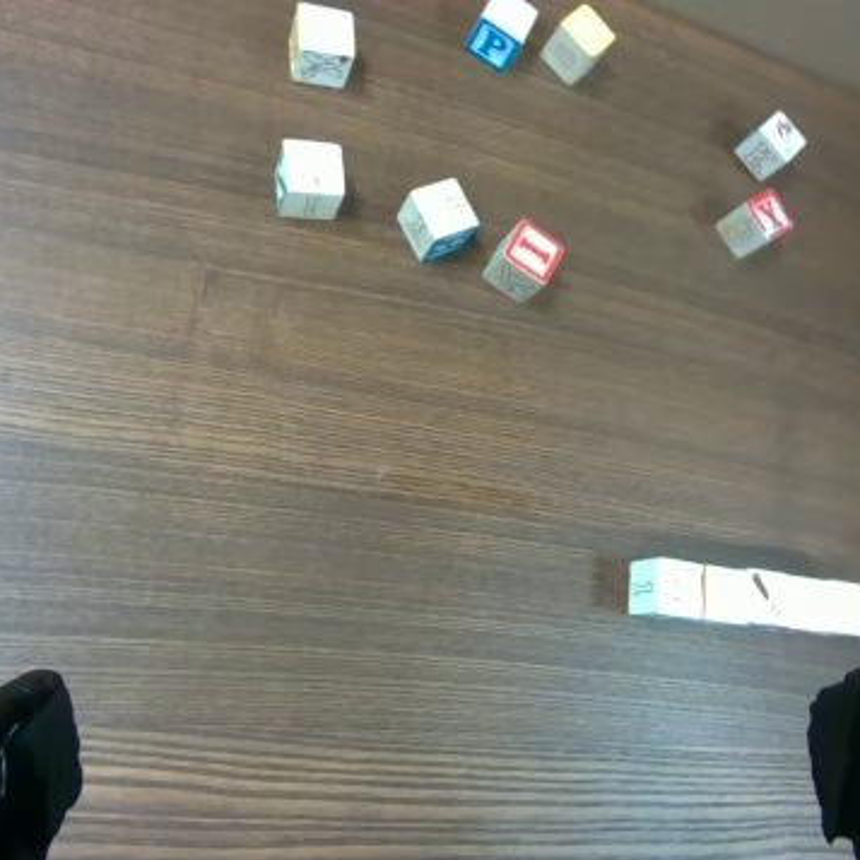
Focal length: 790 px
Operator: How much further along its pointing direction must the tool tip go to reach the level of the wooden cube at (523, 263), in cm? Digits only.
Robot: 36.2
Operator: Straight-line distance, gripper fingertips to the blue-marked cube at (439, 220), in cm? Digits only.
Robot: 36.0
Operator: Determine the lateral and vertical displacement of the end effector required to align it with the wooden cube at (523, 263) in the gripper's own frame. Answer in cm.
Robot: 3.4 to the right, then 3.4 down
